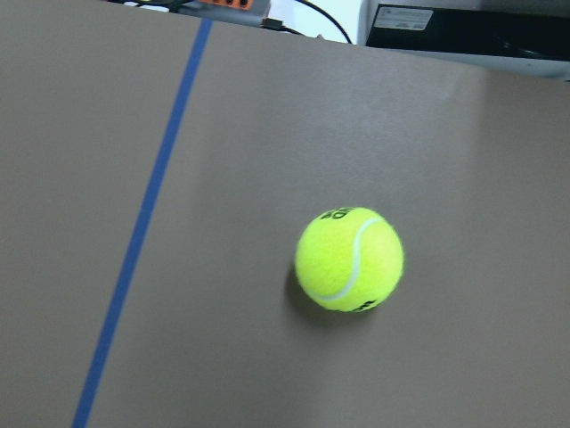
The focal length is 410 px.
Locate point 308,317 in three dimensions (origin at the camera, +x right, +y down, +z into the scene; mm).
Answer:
(15, 68, 266)

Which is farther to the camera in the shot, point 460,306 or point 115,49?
point 115,49

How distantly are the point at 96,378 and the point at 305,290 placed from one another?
0.139 meters

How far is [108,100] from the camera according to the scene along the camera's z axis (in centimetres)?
30.7

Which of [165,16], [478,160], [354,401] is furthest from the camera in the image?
[165,16]

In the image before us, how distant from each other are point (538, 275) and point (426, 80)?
0.166m

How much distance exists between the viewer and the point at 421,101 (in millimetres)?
318

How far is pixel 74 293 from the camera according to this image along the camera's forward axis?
0.264m

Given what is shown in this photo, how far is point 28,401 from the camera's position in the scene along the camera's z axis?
245mm

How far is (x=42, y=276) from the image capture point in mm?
266

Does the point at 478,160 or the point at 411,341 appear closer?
the point at 411,341

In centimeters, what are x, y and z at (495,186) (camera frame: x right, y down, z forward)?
(15.2, -1.9, 29.7)

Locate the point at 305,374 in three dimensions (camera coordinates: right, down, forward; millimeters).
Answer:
(13, 101, 256)

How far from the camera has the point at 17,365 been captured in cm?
25.0

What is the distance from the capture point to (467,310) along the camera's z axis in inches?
10.67

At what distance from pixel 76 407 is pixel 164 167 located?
161 millimetres

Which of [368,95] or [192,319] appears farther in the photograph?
[368,95]

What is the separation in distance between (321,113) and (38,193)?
0.209m

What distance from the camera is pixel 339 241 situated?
233mm

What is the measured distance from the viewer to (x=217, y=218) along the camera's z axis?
0.282 meters

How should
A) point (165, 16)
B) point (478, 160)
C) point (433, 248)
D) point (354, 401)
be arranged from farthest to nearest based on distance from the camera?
point (165, 16) → point (478, 160) → point (433, 248) → point (354, 401)

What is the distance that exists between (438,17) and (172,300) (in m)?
0.329

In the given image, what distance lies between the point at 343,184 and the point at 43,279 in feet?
0.689
